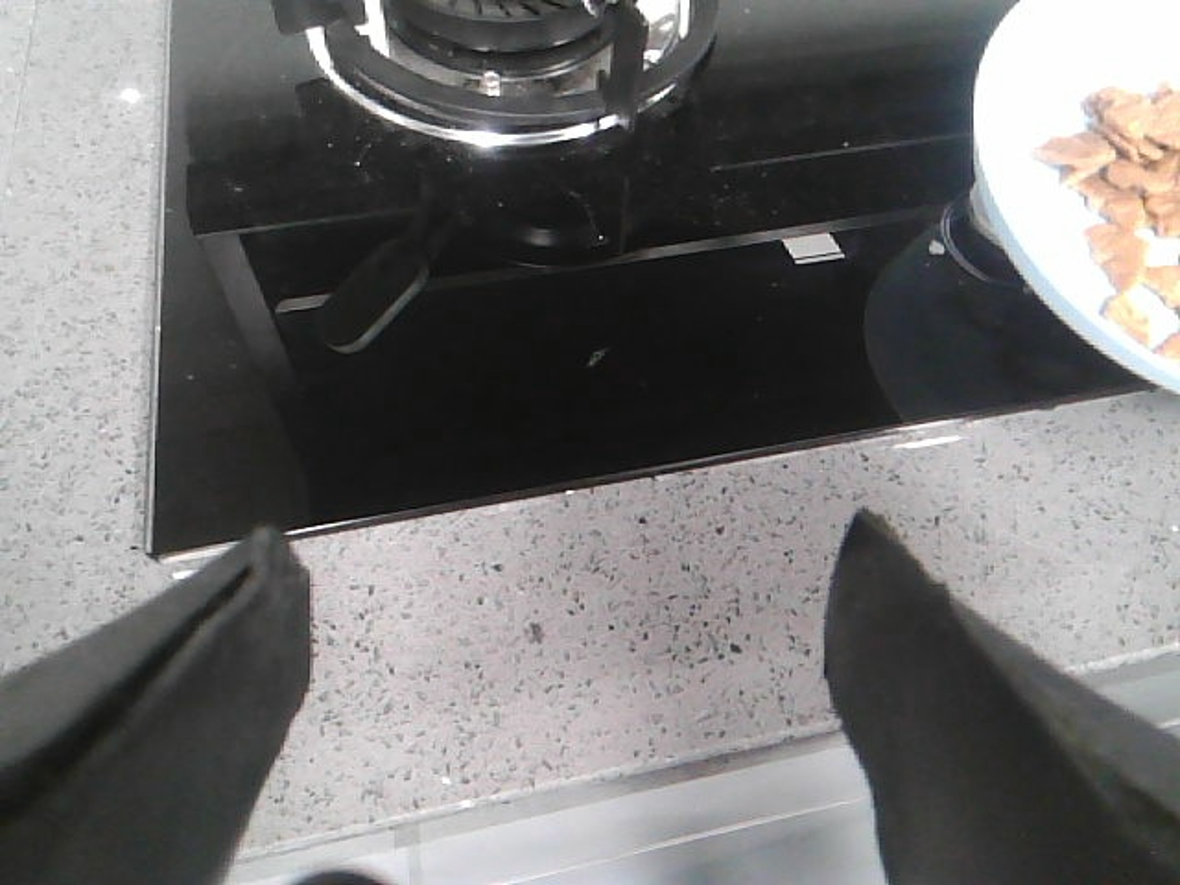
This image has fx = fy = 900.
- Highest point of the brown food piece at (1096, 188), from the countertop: 4 cm
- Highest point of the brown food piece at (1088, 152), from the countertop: 4 cm
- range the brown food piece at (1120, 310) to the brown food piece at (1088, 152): 6 cm
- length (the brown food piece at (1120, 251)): 2 cm
